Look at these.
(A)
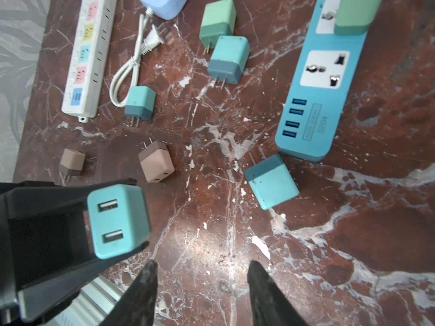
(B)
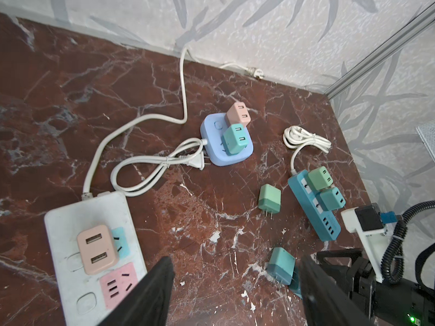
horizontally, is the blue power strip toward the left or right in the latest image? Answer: right
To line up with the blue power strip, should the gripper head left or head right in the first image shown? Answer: right
